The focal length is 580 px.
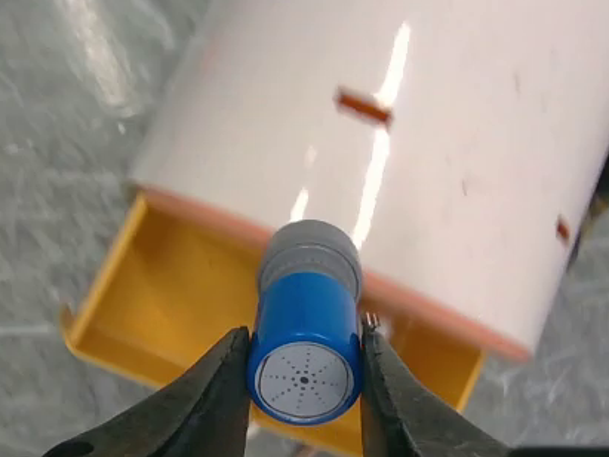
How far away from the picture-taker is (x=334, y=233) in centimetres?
17.4

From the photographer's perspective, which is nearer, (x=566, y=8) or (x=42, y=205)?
(x=566, y=8)

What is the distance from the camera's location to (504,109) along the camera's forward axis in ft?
0.766

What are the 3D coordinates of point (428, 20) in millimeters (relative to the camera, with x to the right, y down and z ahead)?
(48, -80, 228)

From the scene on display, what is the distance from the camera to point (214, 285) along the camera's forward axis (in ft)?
1.146

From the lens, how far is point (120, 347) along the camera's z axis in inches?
12.18

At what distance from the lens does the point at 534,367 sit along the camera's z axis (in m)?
0.580

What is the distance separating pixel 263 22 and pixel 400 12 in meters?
0.057

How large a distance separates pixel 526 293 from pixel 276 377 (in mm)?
176

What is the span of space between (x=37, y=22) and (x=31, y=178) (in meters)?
0.102

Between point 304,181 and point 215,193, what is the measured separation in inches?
1.38

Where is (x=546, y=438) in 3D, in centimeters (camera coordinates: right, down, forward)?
(25.7, 22.2, 59.4)

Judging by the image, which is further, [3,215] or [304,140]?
[3,215]

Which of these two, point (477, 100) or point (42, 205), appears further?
point (42, 205)

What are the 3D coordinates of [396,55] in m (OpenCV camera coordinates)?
(0.035, -0.065, 0.226)

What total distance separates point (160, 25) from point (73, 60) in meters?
0.065

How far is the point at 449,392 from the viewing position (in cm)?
34.7

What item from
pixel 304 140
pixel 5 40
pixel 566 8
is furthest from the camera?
pixel 5 40

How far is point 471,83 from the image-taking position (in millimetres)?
229

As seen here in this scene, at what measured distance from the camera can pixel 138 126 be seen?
425mm

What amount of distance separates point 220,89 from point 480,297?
0.137m

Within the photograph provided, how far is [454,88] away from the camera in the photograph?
22.7cm

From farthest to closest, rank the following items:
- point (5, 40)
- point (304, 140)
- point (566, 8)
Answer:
point (5, 40), point (566, 8), point (304, 140)
